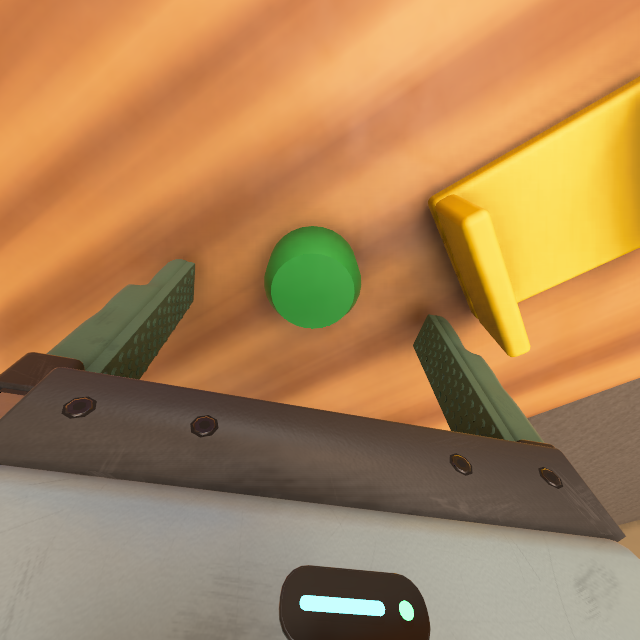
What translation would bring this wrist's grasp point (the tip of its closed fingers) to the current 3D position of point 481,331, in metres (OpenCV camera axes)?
(0.095, 0.013, 0.028)

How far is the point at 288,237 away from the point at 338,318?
4.3cm

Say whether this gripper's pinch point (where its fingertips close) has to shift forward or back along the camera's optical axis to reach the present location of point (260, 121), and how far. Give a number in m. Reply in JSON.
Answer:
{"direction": "back", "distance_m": 0.027}

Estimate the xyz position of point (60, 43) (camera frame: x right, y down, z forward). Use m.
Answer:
(-0.092, -0.098, 0.113)

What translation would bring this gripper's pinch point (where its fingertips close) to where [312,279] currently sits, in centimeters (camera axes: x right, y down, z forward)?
(0.0, -1.1, -1.9)

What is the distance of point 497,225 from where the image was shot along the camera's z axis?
139mm

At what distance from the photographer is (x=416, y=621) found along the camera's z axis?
0.039 meters

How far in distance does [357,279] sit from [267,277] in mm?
39

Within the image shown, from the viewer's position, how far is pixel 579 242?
5.66 inches

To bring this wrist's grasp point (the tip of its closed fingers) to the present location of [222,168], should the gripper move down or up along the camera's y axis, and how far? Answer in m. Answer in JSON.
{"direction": "up", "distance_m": 0.058}

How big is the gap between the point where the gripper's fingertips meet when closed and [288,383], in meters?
0.067

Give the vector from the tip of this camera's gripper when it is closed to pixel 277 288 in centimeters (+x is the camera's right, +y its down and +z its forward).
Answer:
(-1.5, -0.7, -1.7)

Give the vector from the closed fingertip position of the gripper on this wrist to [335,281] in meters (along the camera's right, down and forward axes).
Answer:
(0.010, -0.010, -0.018)

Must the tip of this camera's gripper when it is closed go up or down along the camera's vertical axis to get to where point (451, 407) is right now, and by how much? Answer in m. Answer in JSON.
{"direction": "down", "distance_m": 0.039}

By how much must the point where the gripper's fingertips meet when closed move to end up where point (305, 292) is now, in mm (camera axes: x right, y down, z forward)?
(-3, -6, -16)

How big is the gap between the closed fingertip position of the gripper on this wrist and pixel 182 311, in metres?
0.058

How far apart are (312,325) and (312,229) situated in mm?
43

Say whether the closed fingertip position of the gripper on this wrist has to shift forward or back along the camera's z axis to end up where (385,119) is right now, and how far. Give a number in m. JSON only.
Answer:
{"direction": "back", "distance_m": 0.026}

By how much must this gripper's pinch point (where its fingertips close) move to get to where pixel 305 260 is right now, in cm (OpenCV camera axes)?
(-0.3, -1.8, -2.3)

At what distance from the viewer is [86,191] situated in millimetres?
138
